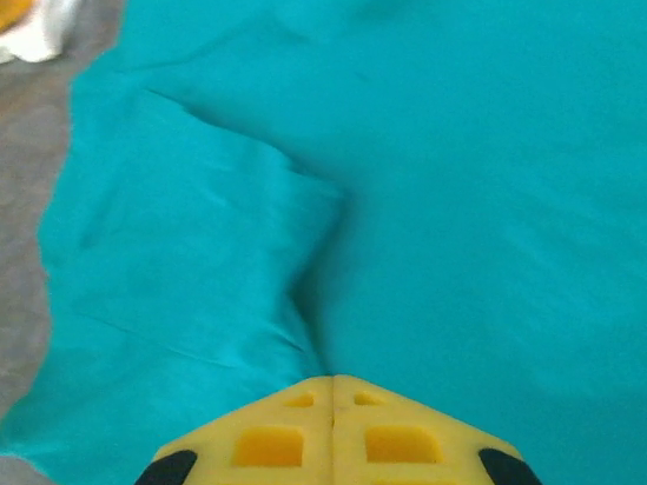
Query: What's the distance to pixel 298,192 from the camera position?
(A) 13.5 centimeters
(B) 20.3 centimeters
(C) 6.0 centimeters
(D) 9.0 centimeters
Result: B
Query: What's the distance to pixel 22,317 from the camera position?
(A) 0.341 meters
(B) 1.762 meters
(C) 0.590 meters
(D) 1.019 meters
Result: A
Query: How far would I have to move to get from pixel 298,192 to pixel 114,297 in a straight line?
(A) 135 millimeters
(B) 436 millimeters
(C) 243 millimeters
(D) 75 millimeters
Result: A
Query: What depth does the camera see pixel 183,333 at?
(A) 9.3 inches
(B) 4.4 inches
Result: A
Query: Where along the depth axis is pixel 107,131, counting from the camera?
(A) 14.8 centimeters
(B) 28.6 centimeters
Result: B
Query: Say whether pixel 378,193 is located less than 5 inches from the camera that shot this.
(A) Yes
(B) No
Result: B
